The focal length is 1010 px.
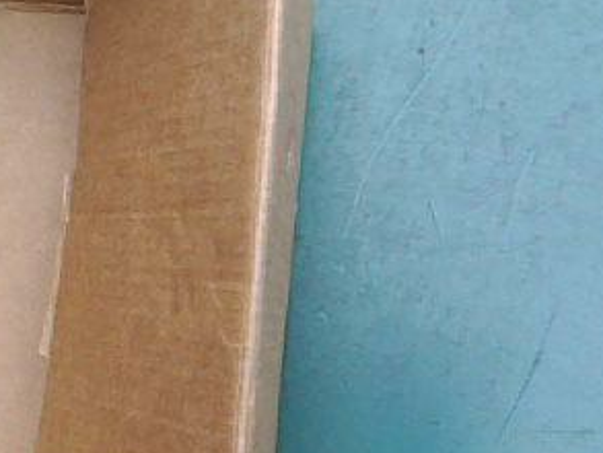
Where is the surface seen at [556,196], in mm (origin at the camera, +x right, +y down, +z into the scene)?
(80, -9, 334)

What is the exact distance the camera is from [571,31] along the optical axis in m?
0.340

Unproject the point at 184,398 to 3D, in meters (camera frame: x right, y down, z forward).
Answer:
(-0.028, 0.041, 0.239)

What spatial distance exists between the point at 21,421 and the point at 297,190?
0.120 metres

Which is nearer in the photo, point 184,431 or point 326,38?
point 184,431

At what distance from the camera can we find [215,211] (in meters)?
0.241

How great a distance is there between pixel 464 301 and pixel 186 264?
0.116 metres

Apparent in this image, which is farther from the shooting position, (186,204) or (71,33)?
(71,33)

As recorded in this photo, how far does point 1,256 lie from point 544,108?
18.6 centimetres

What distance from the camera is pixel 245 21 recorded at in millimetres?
243

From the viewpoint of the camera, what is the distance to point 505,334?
329mm

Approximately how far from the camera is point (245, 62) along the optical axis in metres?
0.240

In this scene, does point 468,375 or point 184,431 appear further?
point 468,375

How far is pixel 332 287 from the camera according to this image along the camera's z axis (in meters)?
0.334

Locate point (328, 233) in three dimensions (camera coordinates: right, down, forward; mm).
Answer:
(9, 2, 336)

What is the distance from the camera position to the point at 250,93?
23.7 cm

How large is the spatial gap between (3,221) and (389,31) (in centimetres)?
14.5

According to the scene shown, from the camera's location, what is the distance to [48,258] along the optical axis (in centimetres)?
33.8

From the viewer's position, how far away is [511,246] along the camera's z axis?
33.2cm

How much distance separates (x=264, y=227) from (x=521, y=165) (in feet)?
0.432

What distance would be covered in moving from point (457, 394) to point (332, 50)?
4.72 inches
